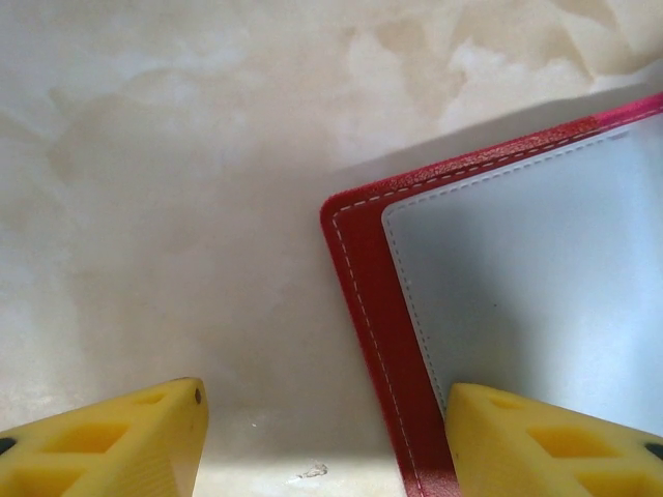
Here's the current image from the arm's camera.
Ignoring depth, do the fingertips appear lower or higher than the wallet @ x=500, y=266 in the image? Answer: lower
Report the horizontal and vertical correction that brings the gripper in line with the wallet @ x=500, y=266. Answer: right 3.8 centimetres / up 3.0 centimetres
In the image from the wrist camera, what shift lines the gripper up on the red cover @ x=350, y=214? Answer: right 0.5 centimetres / up 4.0 centimetres
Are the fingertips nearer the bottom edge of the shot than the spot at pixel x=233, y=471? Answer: no
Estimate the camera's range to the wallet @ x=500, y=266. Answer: 8.9 centimetres
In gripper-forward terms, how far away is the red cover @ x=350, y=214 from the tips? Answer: 1.4 centimetres
